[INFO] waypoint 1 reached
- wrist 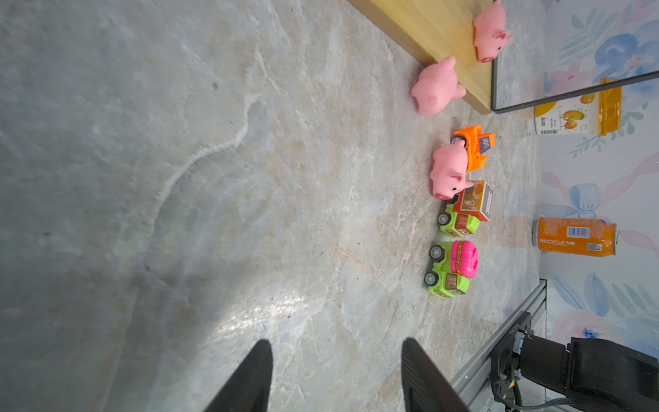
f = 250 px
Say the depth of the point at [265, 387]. Maybe 8.6 cm.
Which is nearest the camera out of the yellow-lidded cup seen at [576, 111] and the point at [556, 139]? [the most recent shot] Pretty sure it's the yellow-lidded cup seen at [576, 111].
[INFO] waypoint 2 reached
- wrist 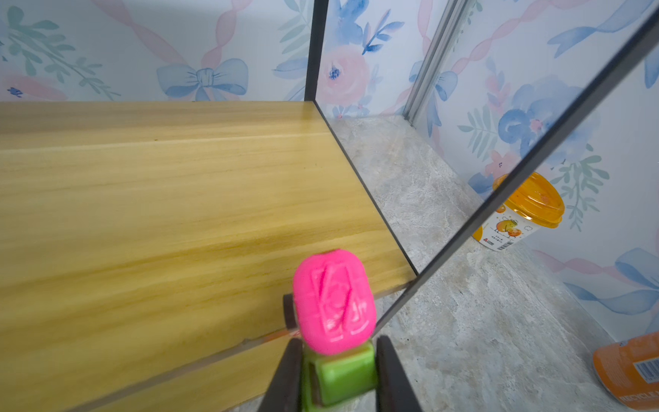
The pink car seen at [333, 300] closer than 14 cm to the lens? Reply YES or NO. YES
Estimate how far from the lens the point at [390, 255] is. Approximately 16.5 cm.
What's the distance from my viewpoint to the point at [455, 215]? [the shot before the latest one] Maybe 23.5 cm.
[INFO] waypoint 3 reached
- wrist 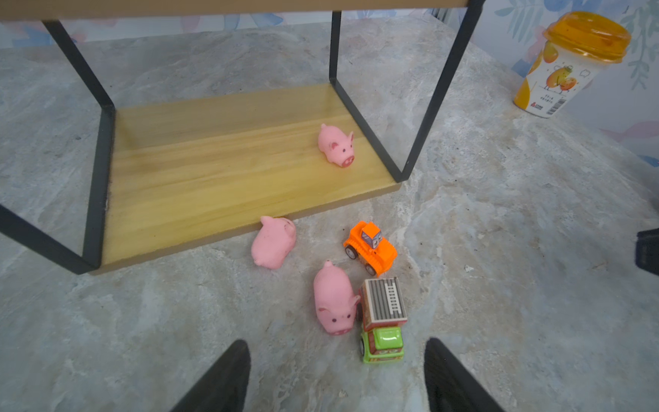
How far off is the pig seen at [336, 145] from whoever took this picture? I'd say 26.7 cm.
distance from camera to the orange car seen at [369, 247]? About 22.0 cm.
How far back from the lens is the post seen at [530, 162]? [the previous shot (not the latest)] Roughly 8.5 cm.
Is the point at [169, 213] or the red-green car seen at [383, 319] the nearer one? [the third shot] That would be the red-green car seen at [383, 319].
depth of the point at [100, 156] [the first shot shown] Maybe 8.9 cm.
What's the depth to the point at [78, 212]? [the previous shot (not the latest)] About 14.3 cm.
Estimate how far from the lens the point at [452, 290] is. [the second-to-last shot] Depth: 36.6 cm.
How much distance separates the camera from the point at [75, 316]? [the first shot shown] 8.5 cm.
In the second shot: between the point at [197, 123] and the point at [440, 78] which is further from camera The point at [440, 78] is the farther one.
